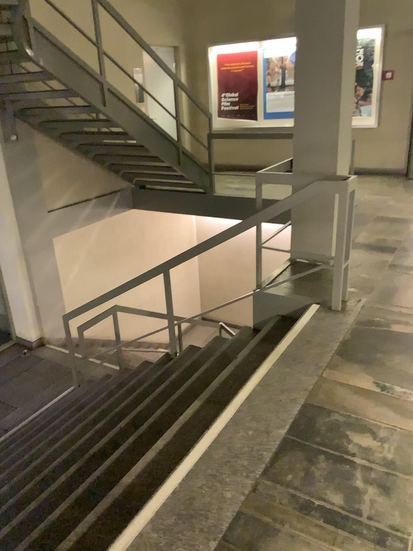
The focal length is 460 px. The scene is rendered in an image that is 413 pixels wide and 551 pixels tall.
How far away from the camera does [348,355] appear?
2.66 metres

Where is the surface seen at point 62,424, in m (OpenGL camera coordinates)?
(-1.19, -1.28, -3.78)

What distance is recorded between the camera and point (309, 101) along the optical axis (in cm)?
354

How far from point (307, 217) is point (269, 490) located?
2.65 meters

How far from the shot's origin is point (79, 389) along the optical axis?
16.1ft

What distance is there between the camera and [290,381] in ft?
8.08

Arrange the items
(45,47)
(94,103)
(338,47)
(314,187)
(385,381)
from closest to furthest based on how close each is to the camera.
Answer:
1. (385,381)
2. (314,187)
3. (338,47)
4. (45,47)
5. (94,103)

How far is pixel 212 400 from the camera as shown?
2.60 meters

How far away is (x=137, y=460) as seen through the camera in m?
2.24

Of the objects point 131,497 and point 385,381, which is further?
point 385,381

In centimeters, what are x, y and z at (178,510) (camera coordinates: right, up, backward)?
(-10, -91, -173)

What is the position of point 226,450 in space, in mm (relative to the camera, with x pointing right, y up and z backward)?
(89, -793, -2008)

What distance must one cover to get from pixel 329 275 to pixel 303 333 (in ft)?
1.87

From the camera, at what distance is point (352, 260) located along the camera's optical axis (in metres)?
4.20

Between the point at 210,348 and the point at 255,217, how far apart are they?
1078mm

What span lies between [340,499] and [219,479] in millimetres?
469

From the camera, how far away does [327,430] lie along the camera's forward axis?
2084 millimetres

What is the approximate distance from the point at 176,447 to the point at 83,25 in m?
4.05

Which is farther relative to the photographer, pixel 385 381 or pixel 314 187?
pixel 314 187

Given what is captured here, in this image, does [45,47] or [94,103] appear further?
[94,103]

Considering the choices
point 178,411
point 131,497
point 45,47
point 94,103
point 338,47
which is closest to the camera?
point 131,497

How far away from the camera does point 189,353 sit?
380 centimetres

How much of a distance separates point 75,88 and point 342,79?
8.42 feet
